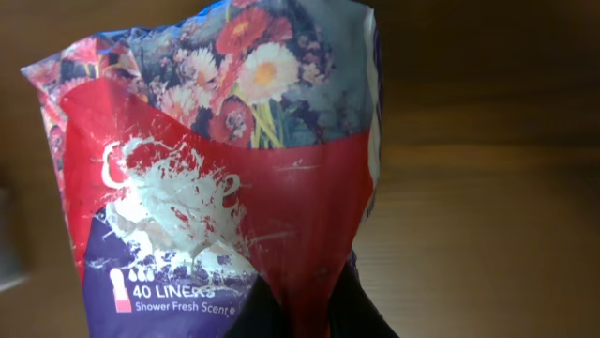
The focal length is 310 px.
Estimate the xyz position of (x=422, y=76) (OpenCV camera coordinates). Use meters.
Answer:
(0.085, -0.062, 0.206)

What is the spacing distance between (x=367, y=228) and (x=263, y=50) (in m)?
0.15

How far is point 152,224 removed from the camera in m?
0.10

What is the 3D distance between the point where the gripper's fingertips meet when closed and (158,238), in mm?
46

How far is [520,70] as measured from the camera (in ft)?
0.66

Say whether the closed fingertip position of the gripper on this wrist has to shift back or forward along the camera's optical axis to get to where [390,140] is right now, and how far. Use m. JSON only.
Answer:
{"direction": "forward", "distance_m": 0.113}

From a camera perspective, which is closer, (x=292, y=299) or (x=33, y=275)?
(x=292, y=299)

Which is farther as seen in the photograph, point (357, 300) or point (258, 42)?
point (258, 42)

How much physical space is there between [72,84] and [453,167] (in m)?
0.21

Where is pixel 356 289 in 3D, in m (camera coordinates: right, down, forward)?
(0.013, 0.027, 0.068)

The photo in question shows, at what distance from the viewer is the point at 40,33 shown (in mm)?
231

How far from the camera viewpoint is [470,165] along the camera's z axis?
0.667 feet

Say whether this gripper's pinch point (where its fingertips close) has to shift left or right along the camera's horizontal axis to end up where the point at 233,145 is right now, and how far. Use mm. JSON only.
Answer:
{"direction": "left", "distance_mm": 19}

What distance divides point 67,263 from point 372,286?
0.750ft

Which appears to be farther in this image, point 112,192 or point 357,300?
point 112,192

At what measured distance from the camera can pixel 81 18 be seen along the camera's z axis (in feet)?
0.75

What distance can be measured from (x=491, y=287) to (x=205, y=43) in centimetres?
22.6

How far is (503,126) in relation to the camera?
0.20m

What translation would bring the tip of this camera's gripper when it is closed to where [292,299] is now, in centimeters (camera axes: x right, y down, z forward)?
(-0.1, -0.2, -1.9)

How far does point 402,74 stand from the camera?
8.14 inches

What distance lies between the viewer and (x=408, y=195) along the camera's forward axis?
207 millimetres

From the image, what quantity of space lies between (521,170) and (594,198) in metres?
0.05

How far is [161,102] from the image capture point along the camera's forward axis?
0.10 metres

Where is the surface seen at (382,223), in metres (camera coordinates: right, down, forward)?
(0.059, 0.038, 0.208)

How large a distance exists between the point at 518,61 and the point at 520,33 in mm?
19

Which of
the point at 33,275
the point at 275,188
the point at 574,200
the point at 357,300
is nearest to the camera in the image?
the point at 357,300

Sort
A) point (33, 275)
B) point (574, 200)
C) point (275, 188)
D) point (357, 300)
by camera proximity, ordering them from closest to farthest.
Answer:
point (357, 300) → point (275, 188) → point (574, 200) → point (33, 275)
